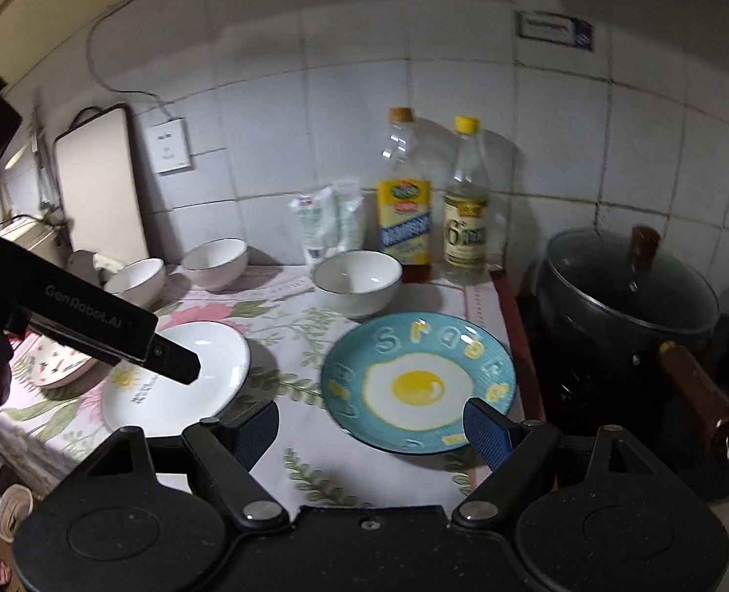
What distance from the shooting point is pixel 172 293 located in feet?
1.97

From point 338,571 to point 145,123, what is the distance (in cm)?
73.0

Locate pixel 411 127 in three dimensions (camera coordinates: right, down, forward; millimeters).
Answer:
(63, -231, 461)

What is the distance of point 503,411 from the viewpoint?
0.995 feet

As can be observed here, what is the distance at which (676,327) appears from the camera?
0.922 ft

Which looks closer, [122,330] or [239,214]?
[122,330]

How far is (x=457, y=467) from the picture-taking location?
292mm

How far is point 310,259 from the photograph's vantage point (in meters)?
0.58

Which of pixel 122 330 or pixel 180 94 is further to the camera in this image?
pixel 180 94

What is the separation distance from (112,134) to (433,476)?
0.75 meters

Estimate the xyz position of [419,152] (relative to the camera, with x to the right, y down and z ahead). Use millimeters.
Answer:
(76, -204, 486)

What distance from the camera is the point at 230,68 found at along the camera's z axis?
472mm

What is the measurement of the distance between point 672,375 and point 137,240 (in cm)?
81.7

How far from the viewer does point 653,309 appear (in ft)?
0.94

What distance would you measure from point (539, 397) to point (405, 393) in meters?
0.14

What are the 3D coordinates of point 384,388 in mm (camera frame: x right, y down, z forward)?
(21, 97, 377)

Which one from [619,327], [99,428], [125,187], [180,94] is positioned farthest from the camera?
[125,187]

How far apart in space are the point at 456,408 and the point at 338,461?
0.415 ft

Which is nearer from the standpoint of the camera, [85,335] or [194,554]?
[194,554]

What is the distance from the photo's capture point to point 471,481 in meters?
0.28

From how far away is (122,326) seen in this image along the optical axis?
0.415 ft

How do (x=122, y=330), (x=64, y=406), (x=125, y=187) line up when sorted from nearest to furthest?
(x=122, y=330)
(x=64, y=406)
(x=125, y=187)

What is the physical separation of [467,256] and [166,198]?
55.8 cm
